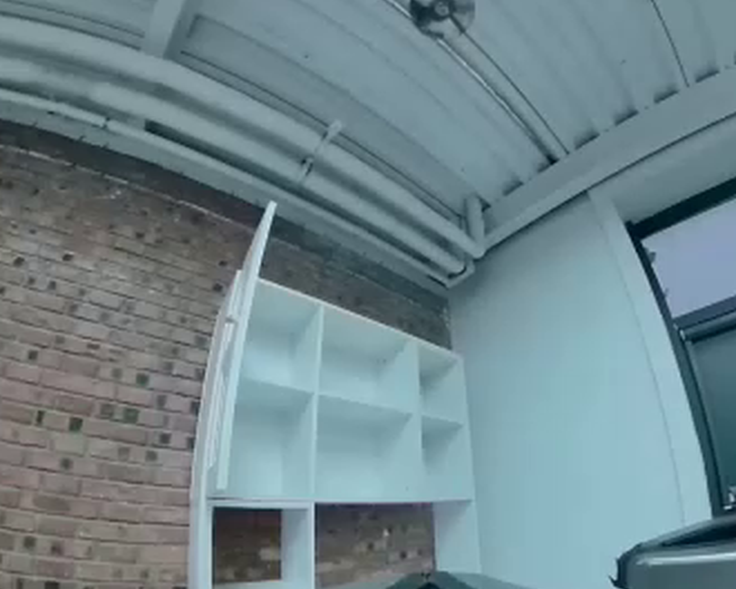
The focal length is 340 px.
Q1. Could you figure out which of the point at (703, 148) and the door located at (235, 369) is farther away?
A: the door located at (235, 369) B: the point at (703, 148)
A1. B

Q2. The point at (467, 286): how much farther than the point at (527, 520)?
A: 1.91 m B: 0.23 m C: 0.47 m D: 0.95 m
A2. D

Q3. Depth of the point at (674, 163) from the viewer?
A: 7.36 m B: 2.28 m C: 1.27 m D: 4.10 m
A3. C

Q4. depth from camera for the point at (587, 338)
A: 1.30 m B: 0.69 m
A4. A

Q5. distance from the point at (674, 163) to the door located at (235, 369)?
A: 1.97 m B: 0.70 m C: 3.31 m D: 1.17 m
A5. A

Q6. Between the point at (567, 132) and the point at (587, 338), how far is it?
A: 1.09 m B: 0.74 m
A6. A

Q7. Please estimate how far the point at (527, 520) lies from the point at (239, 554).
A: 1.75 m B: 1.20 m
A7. B

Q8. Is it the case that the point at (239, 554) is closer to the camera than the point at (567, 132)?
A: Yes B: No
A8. A

